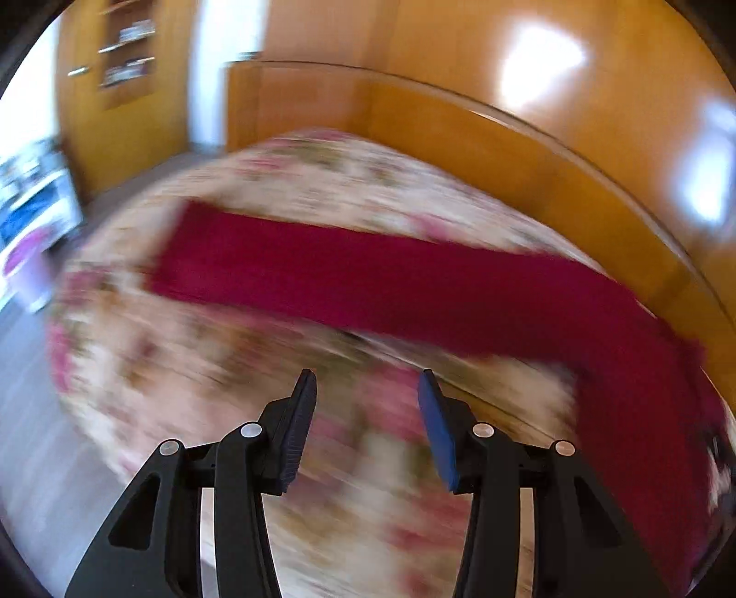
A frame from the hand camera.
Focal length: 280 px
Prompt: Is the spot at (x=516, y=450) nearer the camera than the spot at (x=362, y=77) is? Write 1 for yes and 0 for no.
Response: 1

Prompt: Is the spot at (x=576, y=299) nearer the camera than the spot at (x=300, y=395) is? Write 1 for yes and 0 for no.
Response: 0

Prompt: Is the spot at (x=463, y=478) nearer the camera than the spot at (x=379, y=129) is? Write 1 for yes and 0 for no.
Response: 1

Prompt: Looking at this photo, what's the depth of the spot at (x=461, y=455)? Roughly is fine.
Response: 69 mm

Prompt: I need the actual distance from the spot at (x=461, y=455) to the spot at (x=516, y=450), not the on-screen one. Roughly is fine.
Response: 16 mm

